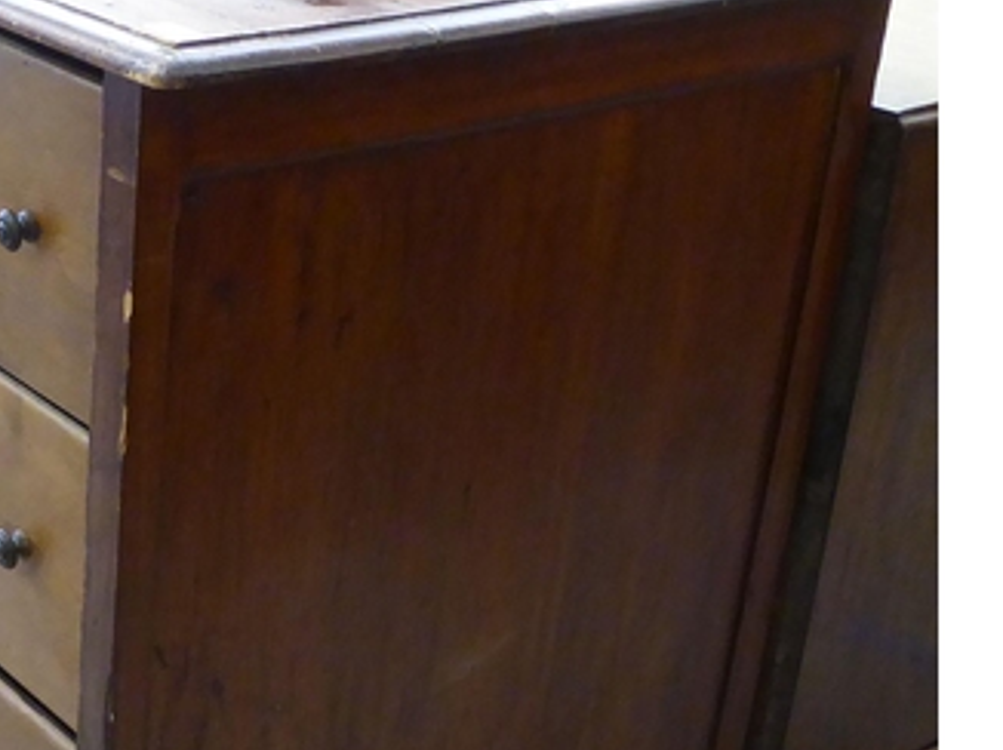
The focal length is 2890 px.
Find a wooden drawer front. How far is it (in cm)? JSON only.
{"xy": [44, 185], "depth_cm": 189.3}
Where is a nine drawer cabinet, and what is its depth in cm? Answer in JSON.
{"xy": [238, 453], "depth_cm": 190.9}
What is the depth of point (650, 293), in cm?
206.6
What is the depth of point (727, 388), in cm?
216.4
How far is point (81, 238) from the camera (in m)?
1.871
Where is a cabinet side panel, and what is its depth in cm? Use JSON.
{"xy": [447, 527], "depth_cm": 205.4}
